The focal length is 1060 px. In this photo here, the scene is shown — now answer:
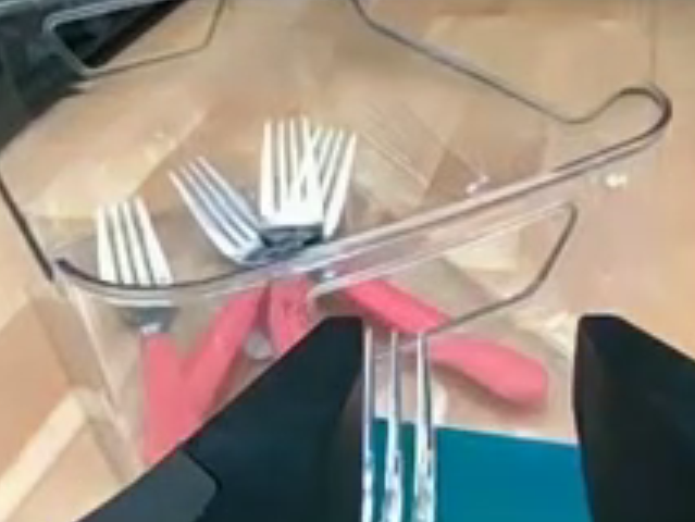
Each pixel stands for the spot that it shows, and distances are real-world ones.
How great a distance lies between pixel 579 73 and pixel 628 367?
20.31 inches

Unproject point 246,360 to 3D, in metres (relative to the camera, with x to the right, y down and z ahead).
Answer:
(-0.035, 0.034, 0.374)

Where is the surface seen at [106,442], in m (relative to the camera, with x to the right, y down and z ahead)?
(-0.078, 0.058, 0.350)

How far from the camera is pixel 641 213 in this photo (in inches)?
17.58

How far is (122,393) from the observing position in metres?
0.371

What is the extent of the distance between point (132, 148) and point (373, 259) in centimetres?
18.8

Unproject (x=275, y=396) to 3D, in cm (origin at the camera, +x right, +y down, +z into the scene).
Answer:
(-0.6, 1.1, 8.5)

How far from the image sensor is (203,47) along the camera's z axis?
676 millimetres

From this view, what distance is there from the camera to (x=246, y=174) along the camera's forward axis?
0.472 metres

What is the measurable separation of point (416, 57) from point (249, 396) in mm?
556

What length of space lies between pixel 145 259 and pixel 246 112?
0.498 feet

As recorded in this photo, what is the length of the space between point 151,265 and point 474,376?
6.16 inches

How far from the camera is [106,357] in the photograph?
0.392 metres

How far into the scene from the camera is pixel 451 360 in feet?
1.178

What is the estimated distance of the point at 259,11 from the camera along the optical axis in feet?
2.389

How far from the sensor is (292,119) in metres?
0.562

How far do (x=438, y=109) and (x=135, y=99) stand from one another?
0.589 feet

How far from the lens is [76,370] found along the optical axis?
0.386 meters
